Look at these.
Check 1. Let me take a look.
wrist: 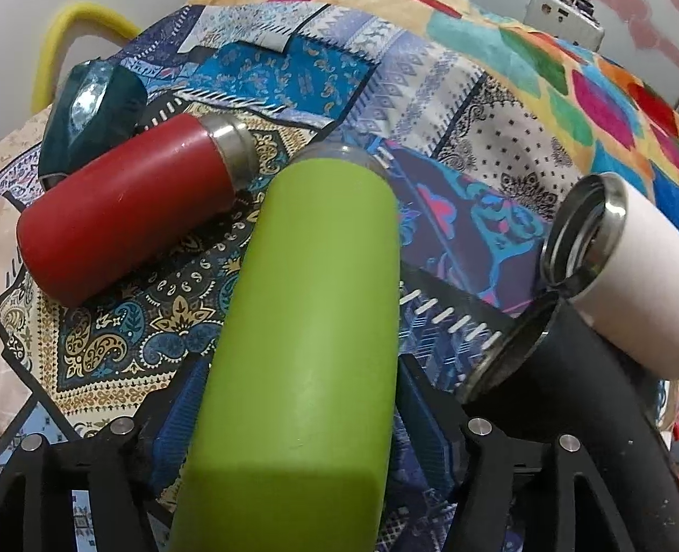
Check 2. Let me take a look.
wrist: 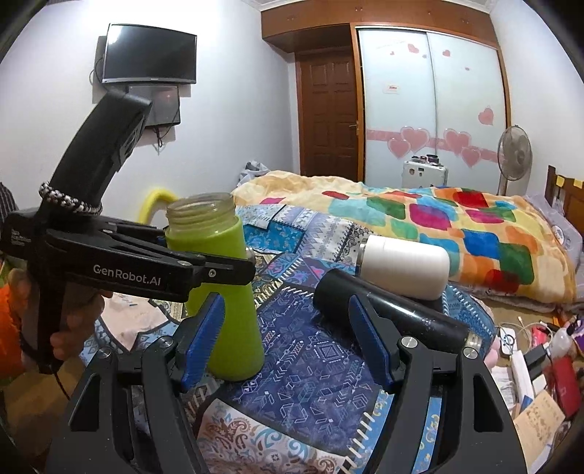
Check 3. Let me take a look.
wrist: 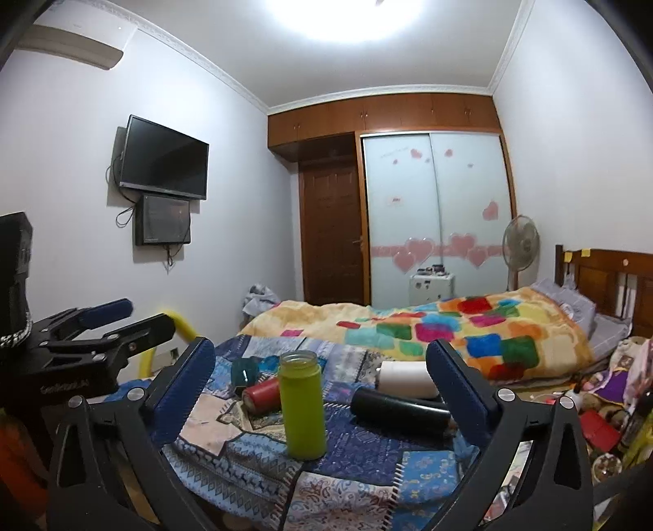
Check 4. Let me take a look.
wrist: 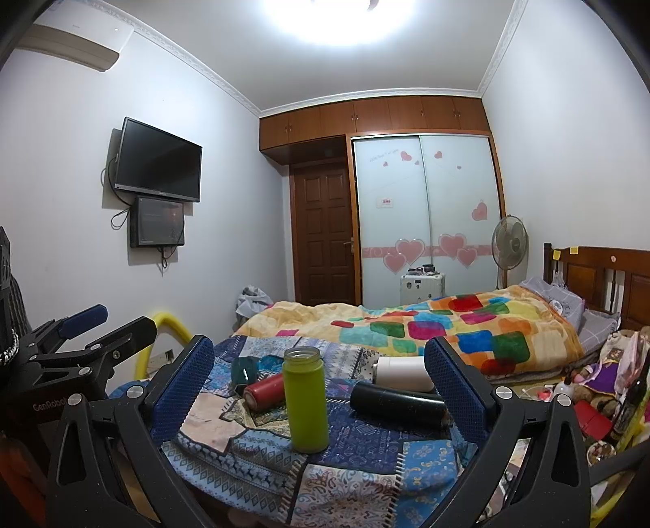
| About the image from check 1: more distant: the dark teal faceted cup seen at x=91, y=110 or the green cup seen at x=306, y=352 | The dark teal faceted cup. |
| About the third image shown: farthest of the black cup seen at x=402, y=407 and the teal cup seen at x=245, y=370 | The teal cup. |
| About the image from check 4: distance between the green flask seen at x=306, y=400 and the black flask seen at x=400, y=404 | 7.1 inches. |
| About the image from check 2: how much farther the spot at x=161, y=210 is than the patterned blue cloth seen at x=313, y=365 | 43.0 inches. |
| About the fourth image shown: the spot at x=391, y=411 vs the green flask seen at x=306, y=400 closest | The green flask seen at x=306, y=400. |
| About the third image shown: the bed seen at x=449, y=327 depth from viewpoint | 37.0 inches. |
